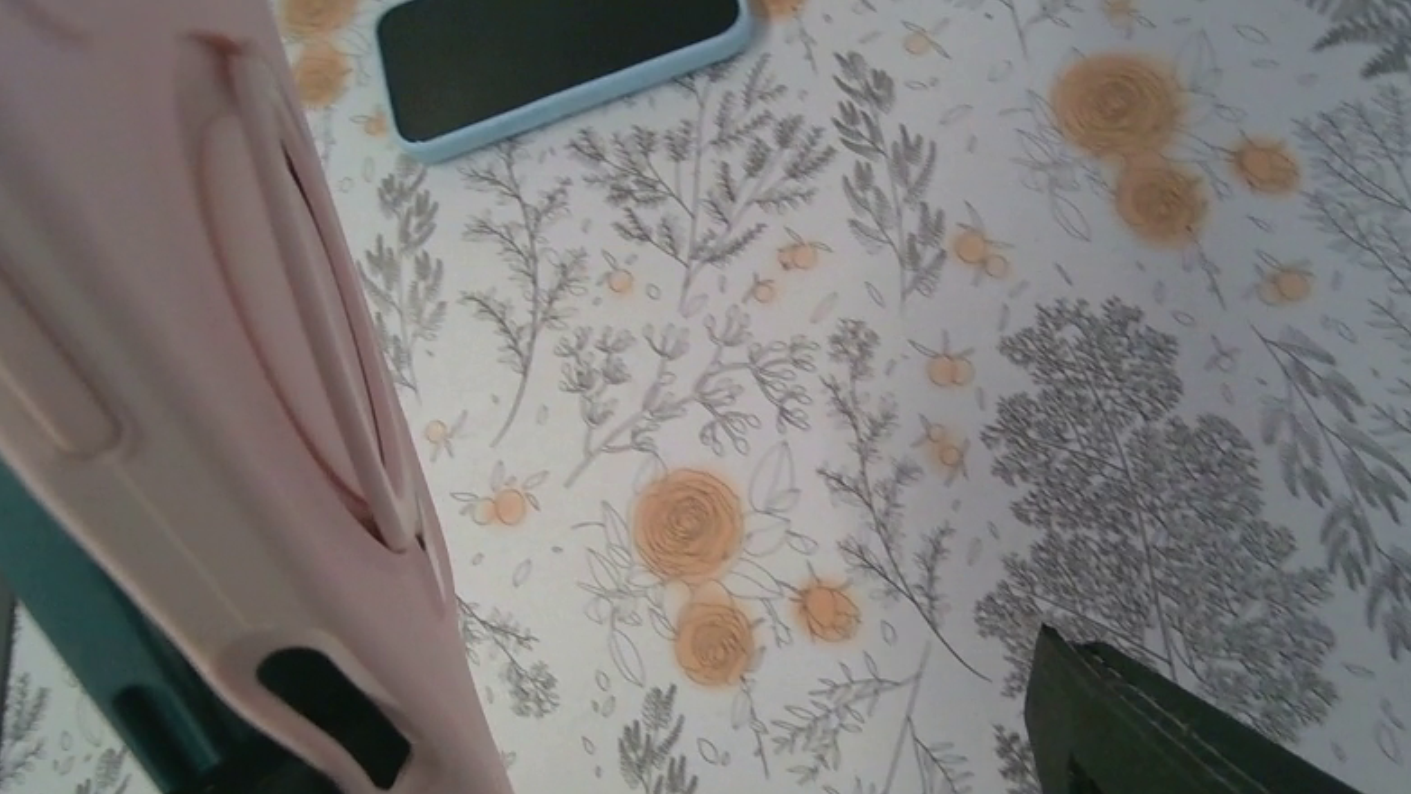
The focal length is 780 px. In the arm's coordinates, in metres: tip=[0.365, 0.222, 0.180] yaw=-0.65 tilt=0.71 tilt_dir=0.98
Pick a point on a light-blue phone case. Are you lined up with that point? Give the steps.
Light-blue phone case: pixel (724, 46)
Spot straight below the gripper: (790, 654)
Error right in the image ≈ -0.019 m
Error up in the image ≈ 0.229 m
Image right, in the arm's axes = (cos(yaw), sin(yaw)) = (cos(-0.65), sin(-0.65)) = (0.796, -0.605)
Image up, in the arm's axes = (-sin(yaw), cos(yaw)) = (0.605, 0.796)
Move = error right × image right + error up × image up = -0.019 × (0.796, -0.605) + 0.229 × (0.605, 0.796) = (0.123, 0.194) m
New position = tip + move = (0.365, 0.222) + (0.123, 0.194) = (0.488, 0.416) m
Distance to move = √(0.123² + 0.194²) = 0.230 m
Lined up (within 0.02 m)? 0.230 ≥ 0.02, so no
